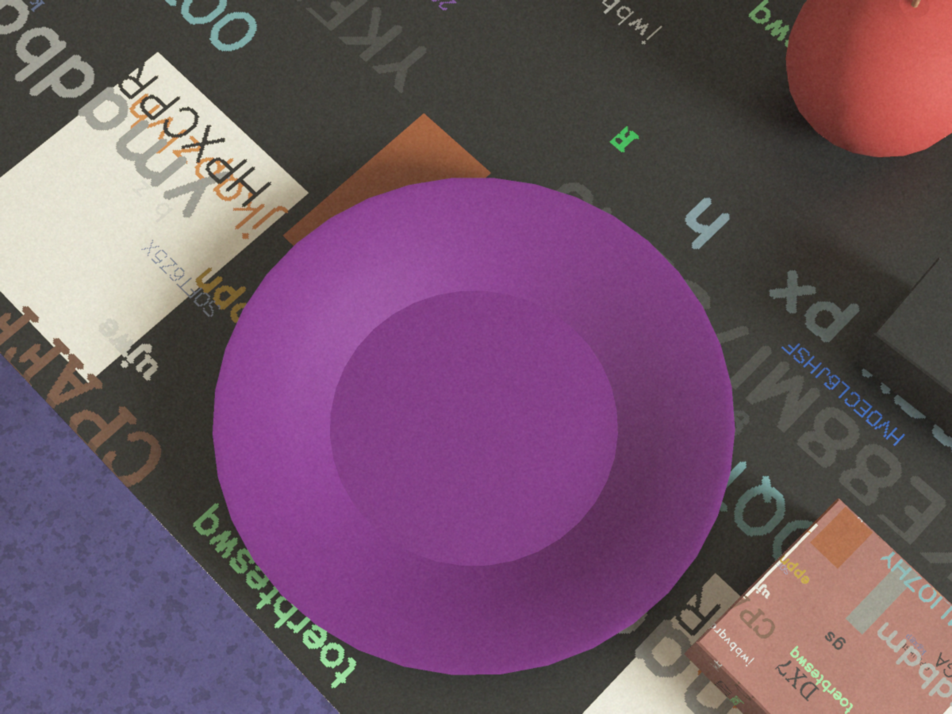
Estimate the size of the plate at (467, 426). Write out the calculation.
True size ≈ 19.5 cm
Edge pixels: (213, 426), (734, 426)
Size in the image = 734 - 213 = 521 px
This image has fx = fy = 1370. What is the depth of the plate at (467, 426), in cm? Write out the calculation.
Depth = focal length × true size / size in the image = 1370 × 19.5 / 521 = 51.3 cm
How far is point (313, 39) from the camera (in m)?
0.60
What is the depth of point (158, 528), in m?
1.26
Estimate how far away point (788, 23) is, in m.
0.60
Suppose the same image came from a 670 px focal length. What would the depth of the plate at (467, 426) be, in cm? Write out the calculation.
Depth = focal length × true size / size in the image = 670 × 19.5 / 521 = 25.1 cm
